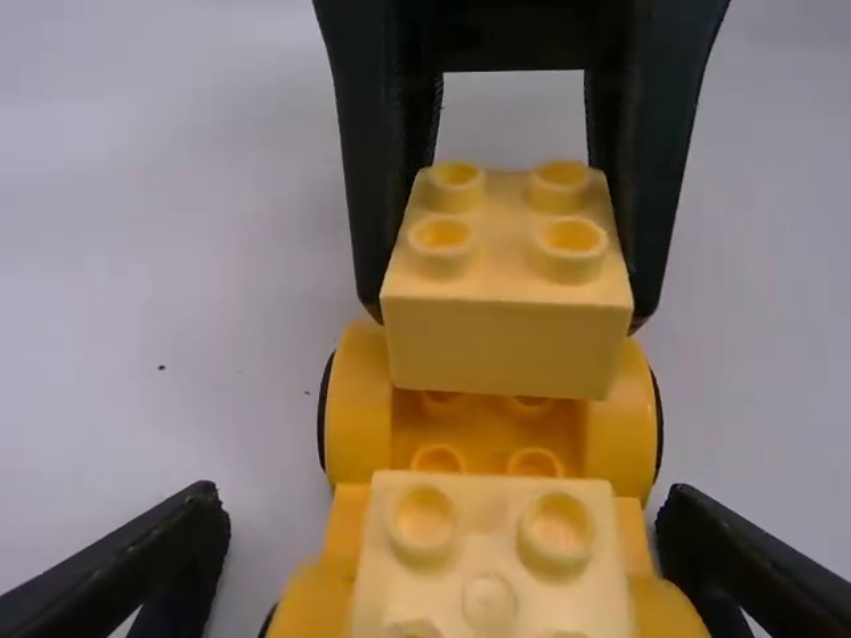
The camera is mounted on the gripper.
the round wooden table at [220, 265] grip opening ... no round wooden table visible
pale block (x, y) ... [507, 352]
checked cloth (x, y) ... not found
